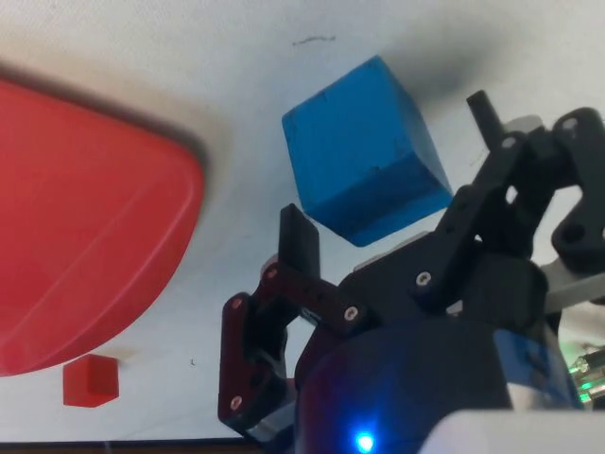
| depth reading for the spot at pixel (x=145, y=43) | 20.0cm |
| estimated depth of the spot at pixel (x=212, y=122) | 24.0cm |
| distance between the spot at pixel (x=212, y=122) and the spot at pixel (x=146, y=22) | 5.5cm |
| the spot at pixel (x=156, y=236) depth value | 26.7cm |
| lens-to-spot at pixel (x=146, y=22) distance | 19.2cm |
